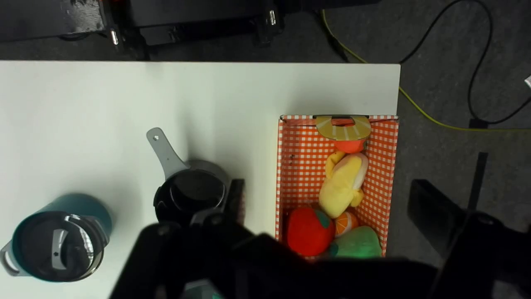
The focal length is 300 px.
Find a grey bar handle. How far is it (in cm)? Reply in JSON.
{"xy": [13, 272], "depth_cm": 43.9}
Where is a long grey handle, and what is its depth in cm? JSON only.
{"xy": [172, 164], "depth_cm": 44.2}
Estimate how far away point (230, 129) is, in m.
0.515
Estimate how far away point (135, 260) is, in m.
0.093
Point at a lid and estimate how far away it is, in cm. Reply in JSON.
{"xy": [58, 240], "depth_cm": 42.1}
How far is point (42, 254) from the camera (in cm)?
43.5
